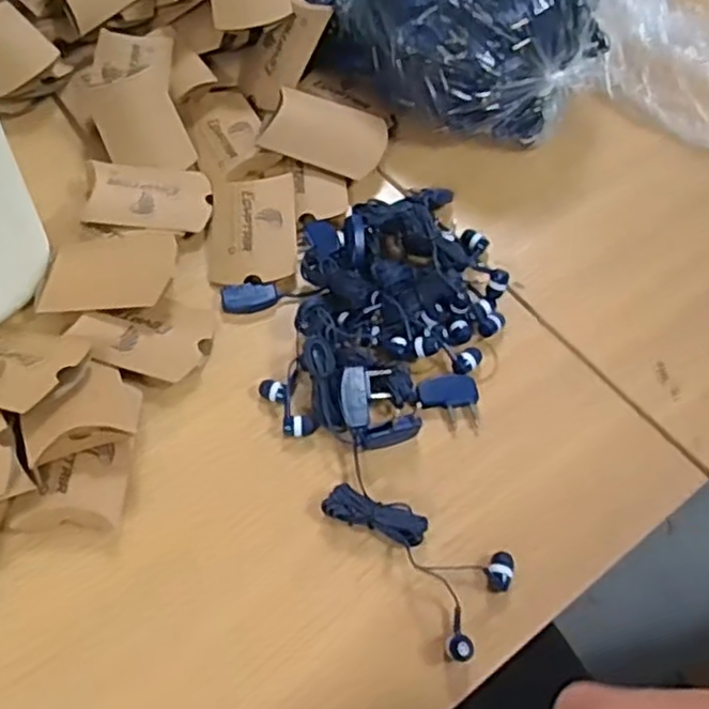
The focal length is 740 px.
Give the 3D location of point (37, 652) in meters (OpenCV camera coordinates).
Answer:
(-0.157, 0.146, 0.368)

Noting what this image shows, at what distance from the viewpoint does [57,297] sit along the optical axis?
1.465 ft

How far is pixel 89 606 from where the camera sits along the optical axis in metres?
0.376

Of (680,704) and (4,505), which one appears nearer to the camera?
(680,704)

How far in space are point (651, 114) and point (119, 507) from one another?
47.8 centimetres

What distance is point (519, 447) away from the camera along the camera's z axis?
1.407 ft

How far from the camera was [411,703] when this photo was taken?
1.184ft

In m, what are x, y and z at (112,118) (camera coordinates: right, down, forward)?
(-0.177, -0.173, 0.519)

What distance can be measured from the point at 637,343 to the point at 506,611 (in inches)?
7.20

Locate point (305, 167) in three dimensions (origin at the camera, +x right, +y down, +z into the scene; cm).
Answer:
(-3.6, -13.4, 51.5)

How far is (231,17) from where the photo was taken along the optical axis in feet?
1.741

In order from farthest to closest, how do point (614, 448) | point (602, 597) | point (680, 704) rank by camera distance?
point (602, 597) > point (614, 448) > point (680, 704)

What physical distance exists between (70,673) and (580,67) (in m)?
0.477

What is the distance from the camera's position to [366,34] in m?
0.522

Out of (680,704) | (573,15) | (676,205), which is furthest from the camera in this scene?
(676,205)

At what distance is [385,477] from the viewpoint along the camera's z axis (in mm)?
412

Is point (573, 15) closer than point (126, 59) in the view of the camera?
Yes

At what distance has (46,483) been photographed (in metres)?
0.390

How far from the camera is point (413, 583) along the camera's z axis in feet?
1.270

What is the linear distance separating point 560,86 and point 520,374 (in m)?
0.208

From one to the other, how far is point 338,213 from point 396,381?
141 mm

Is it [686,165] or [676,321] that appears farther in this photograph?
[686,165]

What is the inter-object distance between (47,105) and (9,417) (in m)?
0.289
